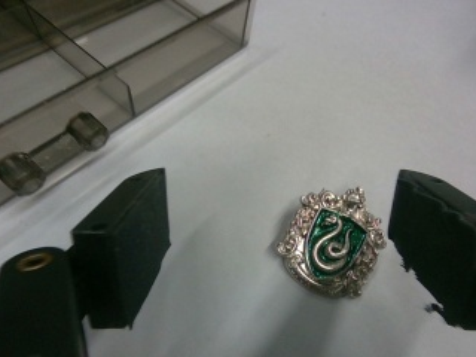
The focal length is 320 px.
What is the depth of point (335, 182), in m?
0.139
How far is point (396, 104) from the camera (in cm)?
17.0
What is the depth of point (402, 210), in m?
0.087
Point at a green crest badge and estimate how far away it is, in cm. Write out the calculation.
Pixel: (332, 243)
Edge pixels: (309, 288), (359, 188)
Size in pixels = √((359 - 309)² + (288 - 188)²) = 112 px
Actual size ≈ 4.1 cm
Depth = focal length × actual size / size in pixels = 320 × 4.1 / 112 = 11.7 cm
